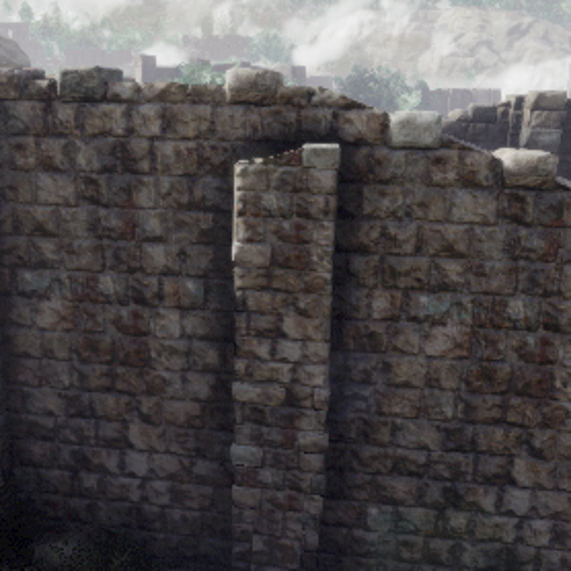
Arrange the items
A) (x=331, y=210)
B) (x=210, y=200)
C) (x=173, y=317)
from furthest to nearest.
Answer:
(x=173, y=317) > (x=210, y=200) > (x=331, y=210)

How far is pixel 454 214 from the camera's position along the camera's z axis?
8499 mm

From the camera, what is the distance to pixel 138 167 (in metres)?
8.94

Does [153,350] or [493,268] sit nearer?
[493,268]

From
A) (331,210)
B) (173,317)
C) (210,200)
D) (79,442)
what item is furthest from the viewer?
(79,442)

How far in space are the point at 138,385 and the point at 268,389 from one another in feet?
6.92

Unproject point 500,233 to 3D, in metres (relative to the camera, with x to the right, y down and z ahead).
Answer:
(2.80, -0.69, 8.49)

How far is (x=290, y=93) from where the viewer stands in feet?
27.4

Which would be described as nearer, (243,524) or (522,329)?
(522,329)

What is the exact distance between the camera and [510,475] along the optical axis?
371 inches

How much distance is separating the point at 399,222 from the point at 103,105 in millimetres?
4248

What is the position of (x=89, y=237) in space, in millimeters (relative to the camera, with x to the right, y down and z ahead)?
(-2768, -696, 9333)

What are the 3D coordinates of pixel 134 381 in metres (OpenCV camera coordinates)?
(-2.24, 1.41, 9.91)

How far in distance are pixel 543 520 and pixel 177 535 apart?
5.56 metres

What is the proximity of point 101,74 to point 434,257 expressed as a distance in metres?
5.01

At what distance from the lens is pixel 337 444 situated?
31.8ft

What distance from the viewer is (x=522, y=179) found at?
8.19 m

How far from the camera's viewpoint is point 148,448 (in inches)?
403

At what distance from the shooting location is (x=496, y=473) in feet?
31.0

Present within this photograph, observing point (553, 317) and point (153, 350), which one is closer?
point (553, 317)

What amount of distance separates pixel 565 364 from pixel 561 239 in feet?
5.70

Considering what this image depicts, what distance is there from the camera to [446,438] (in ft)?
30.9

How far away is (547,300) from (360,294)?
2.46 m
